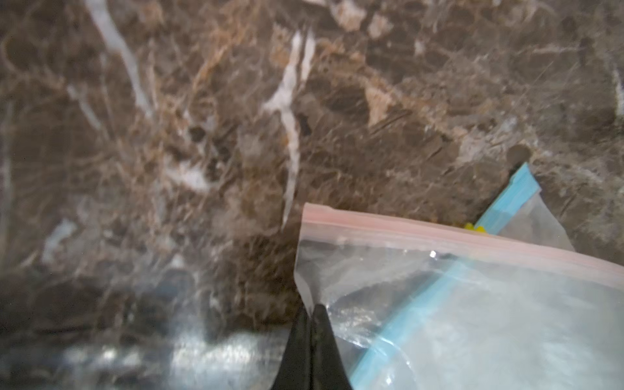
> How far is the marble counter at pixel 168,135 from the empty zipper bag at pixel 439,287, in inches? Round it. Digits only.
5
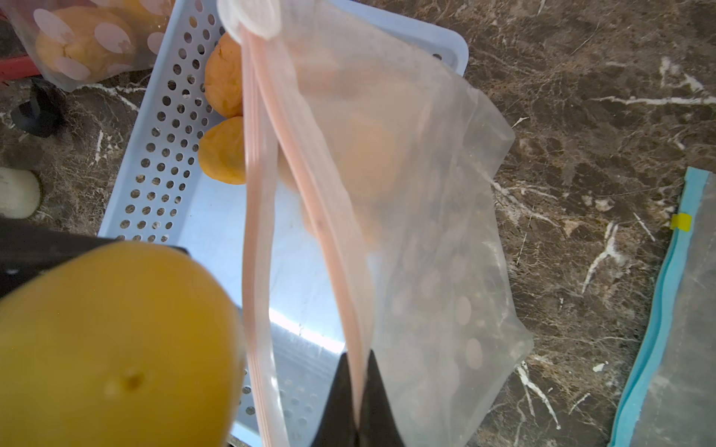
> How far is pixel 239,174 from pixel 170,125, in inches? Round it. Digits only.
3
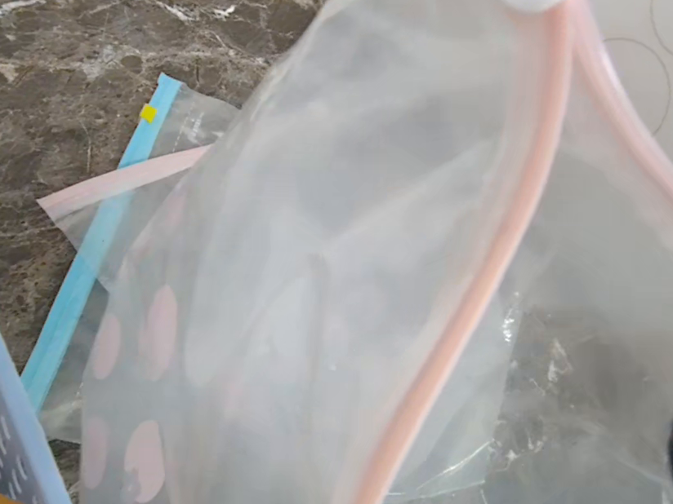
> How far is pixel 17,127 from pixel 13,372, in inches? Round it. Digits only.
8
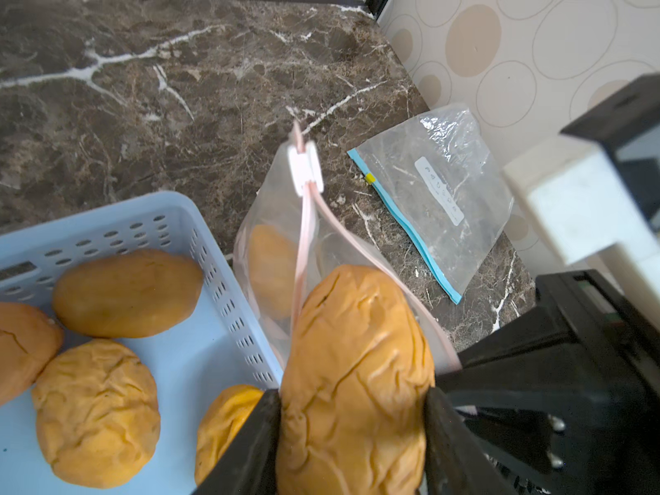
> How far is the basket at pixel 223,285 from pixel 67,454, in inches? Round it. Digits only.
5
